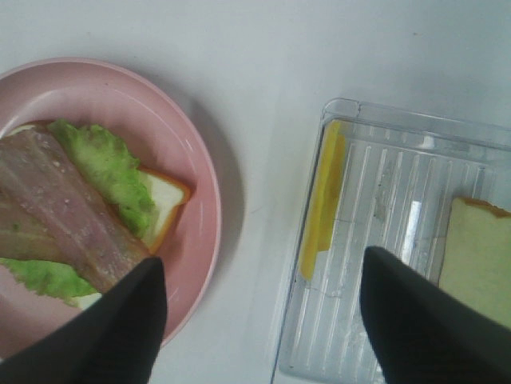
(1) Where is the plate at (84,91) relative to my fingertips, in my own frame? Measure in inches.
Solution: left 4.5 / up 1.1 / forward 7.2
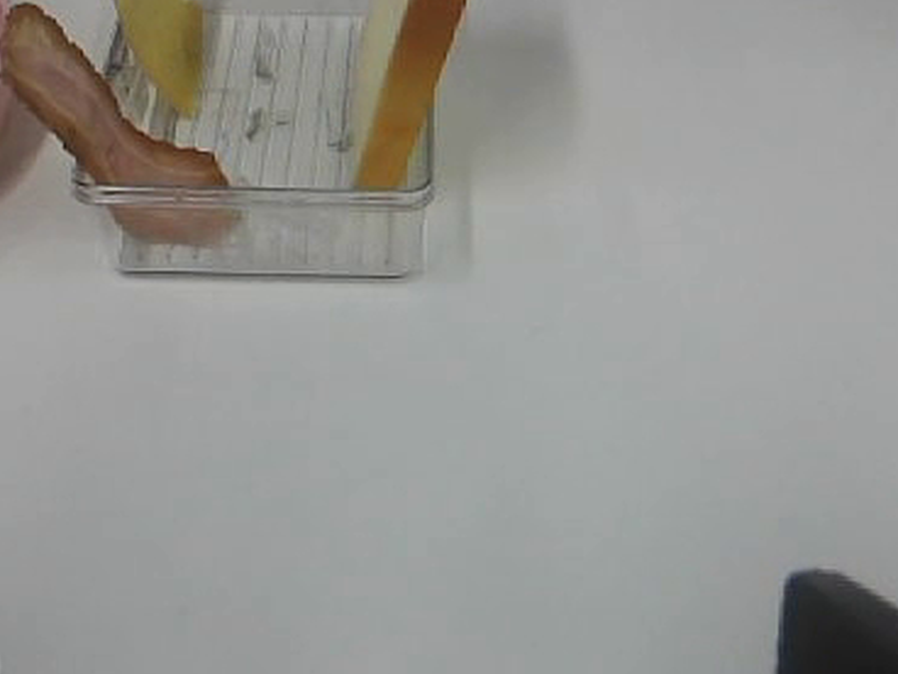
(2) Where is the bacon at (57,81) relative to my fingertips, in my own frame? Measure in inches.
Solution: left 4.1 / up 0.3 / forward 13.5
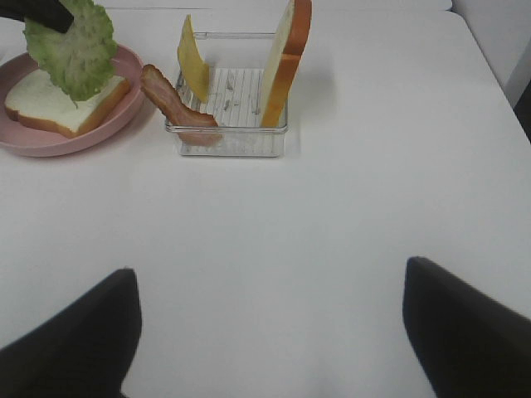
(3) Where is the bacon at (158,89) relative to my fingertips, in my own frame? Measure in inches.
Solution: left 4.1 / up 0.4 / forward 13.4
